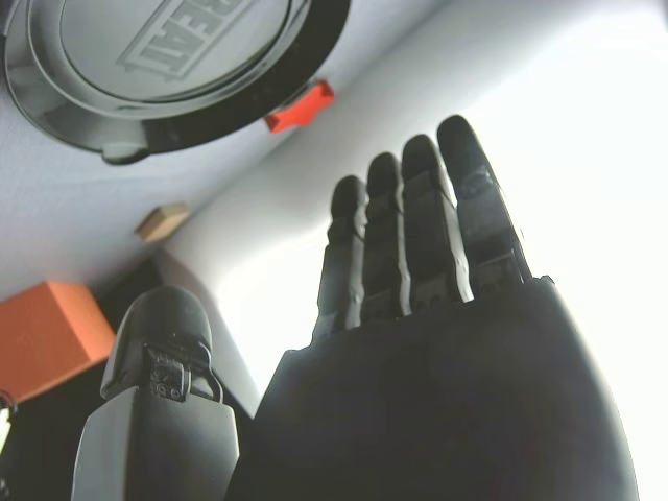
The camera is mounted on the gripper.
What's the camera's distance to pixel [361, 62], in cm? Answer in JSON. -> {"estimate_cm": 29}
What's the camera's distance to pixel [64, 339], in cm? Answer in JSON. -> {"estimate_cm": 37}
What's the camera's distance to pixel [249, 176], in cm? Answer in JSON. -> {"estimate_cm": 39}
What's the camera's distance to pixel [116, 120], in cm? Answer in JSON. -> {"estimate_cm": 19}
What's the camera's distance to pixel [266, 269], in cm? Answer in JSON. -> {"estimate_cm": 44}
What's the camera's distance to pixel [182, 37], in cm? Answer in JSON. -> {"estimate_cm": 17}
